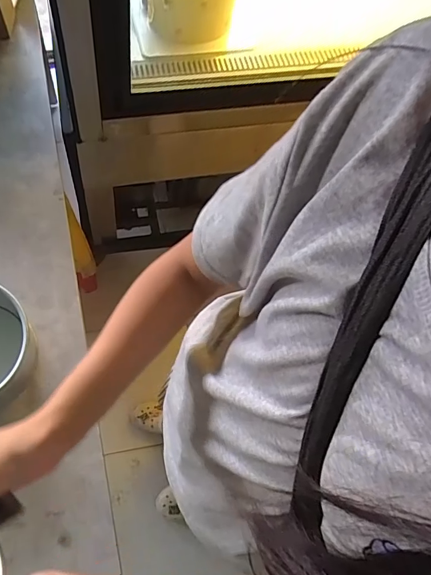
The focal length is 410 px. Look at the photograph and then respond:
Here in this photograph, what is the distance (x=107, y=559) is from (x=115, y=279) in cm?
99.4

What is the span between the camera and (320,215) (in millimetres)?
245

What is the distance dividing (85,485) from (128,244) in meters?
0.92

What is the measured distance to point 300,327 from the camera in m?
0.25

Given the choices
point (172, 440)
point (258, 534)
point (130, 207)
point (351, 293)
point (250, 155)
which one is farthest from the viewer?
point (130, 207)

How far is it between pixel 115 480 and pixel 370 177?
1169mm

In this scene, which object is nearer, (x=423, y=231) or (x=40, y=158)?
(x=423, y=231)

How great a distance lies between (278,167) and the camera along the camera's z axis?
266 millimetres

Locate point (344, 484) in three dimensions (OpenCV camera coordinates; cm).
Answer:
(6.8, 10.7, 22.3)

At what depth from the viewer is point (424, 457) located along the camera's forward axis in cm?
18.5

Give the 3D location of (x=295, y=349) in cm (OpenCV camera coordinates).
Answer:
(4.6, 3.9, 25.4)

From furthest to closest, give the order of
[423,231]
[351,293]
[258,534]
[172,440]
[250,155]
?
[250,155], [172,440], [258,534], [351,293], [423,231]

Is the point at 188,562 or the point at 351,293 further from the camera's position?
the point at 188,562

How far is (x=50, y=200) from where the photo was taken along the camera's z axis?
2.393 feet

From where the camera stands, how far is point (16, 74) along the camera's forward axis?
2.777 ft

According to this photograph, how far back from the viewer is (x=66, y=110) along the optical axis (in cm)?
86.2

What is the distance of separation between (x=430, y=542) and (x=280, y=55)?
1.13 metres

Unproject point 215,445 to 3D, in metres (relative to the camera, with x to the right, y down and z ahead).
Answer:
(-0.001, 0.137, 0.342)

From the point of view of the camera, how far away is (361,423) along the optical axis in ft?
0.71

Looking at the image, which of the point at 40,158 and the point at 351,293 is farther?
the point at 40,158

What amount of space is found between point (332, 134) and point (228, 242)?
0.11 m

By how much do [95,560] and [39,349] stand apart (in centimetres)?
31.8

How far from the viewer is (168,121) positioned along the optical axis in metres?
0.93
